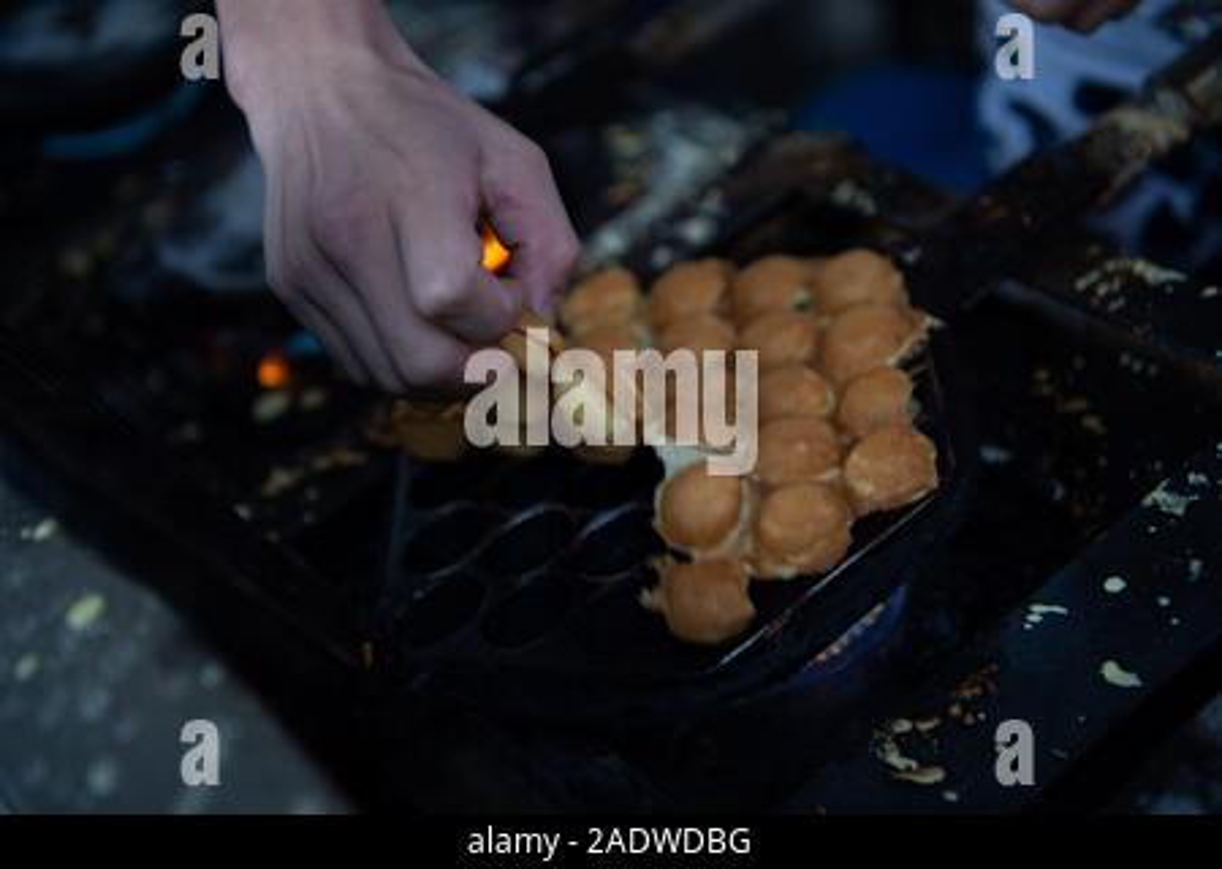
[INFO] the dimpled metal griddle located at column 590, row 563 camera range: 66.4 centimeters
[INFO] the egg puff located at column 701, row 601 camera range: 62.3 centimeters
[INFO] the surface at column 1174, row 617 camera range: 59.1 centimeters
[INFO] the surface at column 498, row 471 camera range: 70.9 centimeters
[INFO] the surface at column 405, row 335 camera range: 57.4 centimeters
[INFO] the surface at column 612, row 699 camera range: 61.4 centimeters
